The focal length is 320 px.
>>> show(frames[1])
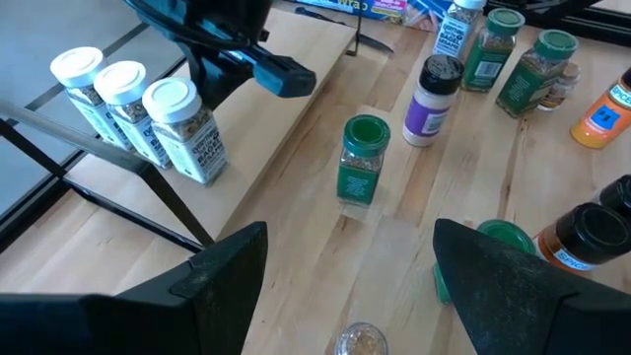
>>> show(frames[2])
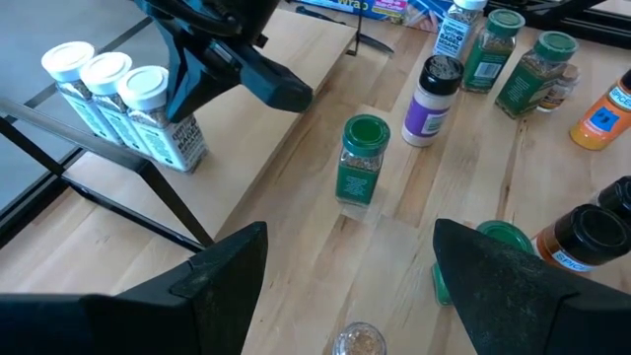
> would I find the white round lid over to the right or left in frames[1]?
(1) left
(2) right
(1)
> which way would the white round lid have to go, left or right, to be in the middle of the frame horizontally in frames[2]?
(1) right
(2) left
(1)
